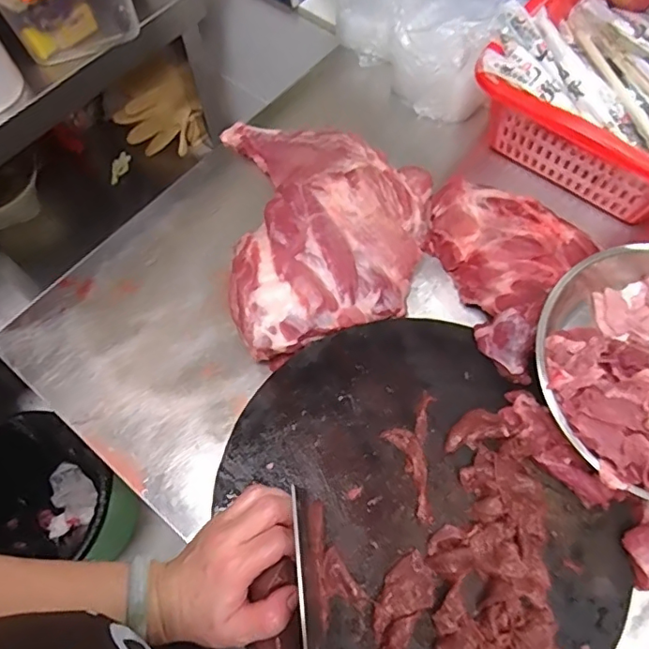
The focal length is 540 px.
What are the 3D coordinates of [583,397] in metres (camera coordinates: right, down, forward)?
(0.198, 0.055, 0.411)

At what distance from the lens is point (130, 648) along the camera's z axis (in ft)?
0.934

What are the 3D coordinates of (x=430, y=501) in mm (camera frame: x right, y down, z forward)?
(89, 148, 451)

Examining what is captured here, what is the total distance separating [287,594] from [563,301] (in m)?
0.322

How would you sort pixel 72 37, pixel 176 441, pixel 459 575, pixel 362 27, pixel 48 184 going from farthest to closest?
1. pixel 48 184
2. pixel 72 37
3. pixel 362 27
4. pixel 176 441
5. pixel 459 575

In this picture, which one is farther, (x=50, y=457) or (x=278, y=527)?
(x=50, y=457)

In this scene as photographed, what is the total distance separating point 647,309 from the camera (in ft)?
1.515

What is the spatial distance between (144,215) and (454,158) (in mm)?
406

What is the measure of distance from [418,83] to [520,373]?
1.216 feet

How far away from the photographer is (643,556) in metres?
0.401

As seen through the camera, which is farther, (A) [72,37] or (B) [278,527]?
(A) [72,37]

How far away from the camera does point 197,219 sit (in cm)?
64.5

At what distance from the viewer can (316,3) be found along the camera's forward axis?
0.772 meters

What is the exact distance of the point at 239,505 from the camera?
408 millimetres

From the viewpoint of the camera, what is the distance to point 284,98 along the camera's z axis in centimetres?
71.0

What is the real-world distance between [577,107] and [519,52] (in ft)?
0.265

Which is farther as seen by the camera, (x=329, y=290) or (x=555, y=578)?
(x=329, y=290)

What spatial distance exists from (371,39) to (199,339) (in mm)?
420

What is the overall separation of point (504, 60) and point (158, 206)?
0.414m

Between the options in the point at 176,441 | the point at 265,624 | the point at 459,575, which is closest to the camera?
the point at 265,624

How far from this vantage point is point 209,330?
0.572m

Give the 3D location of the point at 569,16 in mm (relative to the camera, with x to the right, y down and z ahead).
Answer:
(283, -356, 622)

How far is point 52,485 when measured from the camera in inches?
46.28
